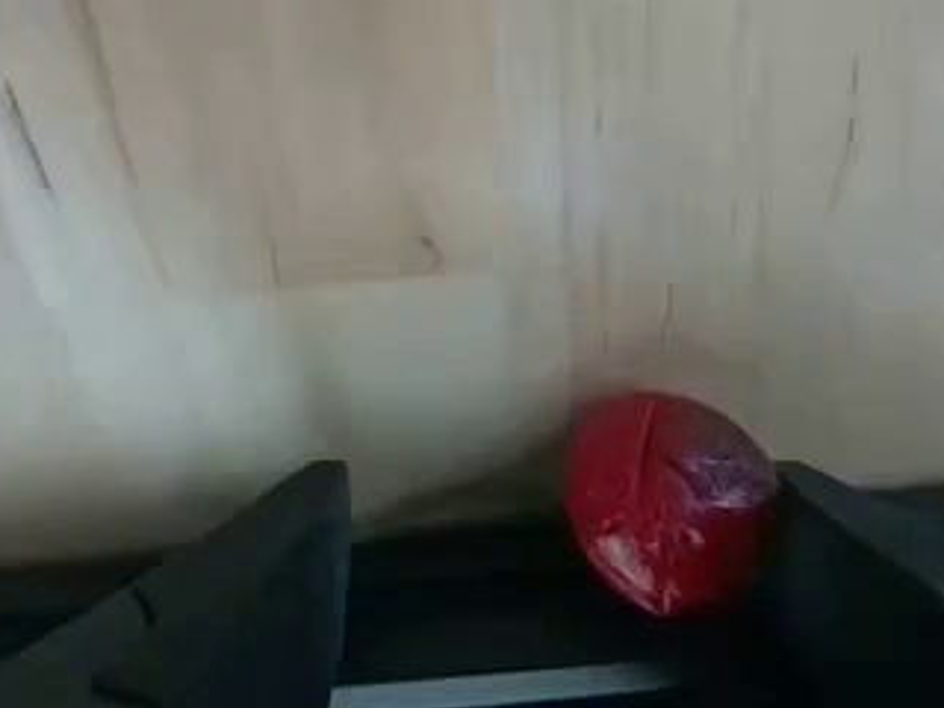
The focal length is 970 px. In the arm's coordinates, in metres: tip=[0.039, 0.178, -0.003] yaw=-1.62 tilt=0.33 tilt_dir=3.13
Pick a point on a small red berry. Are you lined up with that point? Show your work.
Small red berry: at (671, 500)
Where the gripper would land: (582, 501)
Offset right in the picture ≈ 0.008 m
Offset up in the picture ≈ 0.009 m
Picture right, in the arm's axes = (cos(yaw), sin(yaw)) = (cos(-1.62), sin(-1.62)) = (-0.049, -0.999)
Picture up, in the arm's axes = (-sin(yaw), cos(yaw)) = (0.999, -0.049)
Move = offset right × picture right + offset up × picture up = 0.008 × (-0.049, -0.999) + 0.009 × (0.999, -0.049) = (0.009, -0.008) m
Target = tip + move = (0.039, 0.178) + (0.009, -0.008) = (0.048, 0.170) m
Distance to move = √(0.009² + (-0.008)²) = 0.012 m
Lined up (within 0.02 m)? 0.012 < 0.02, so yes
